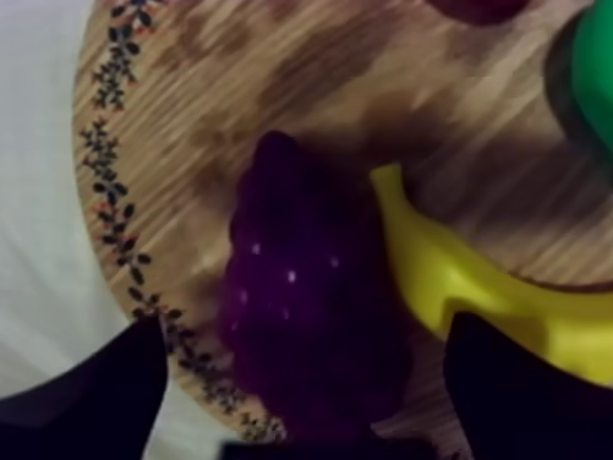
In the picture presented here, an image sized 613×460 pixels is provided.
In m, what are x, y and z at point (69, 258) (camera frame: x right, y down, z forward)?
(-0.136, 0.016, 0.248)

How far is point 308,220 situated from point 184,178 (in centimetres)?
7.6

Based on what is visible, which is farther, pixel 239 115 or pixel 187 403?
pixel 187 403

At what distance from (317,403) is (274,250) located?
0.057 metres

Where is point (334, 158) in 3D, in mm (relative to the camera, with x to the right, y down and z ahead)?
(11, -29, 189)

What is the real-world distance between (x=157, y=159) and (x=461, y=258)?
5.40 inches

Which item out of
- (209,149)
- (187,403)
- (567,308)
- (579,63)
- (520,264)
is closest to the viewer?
(579,63)

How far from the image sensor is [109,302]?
24.7 centimetres

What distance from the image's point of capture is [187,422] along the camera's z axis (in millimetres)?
256

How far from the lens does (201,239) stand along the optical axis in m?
0.212

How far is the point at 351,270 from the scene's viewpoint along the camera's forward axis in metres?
0.157

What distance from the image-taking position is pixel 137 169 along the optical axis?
209 millimetres

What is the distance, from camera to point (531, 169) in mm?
168

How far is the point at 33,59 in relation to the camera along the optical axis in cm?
22.1

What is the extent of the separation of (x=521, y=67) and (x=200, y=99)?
0.133m

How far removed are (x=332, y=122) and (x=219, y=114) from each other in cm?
4.9

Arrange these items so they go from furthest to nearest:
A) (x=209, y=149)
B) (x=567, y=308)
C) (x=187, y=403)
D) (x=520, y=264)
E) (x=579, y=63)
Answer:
(x=187, y=403)
(x=209, y=149)
(x=520, y=264)
(x=567, y=308)
(x=579, y=63)

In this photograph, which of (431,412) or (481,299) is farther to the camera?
(431,412)

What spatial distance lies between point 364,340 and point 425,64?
0.346 ft

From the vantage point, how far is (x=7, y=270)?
0.268 meters

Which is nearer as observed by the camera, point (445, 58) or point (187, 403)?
point (445, 58)

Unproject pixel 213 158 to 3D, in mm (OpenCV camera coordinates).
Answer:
(-40, -31, 202)

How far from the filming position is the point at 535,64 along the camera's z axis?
0.518 feet
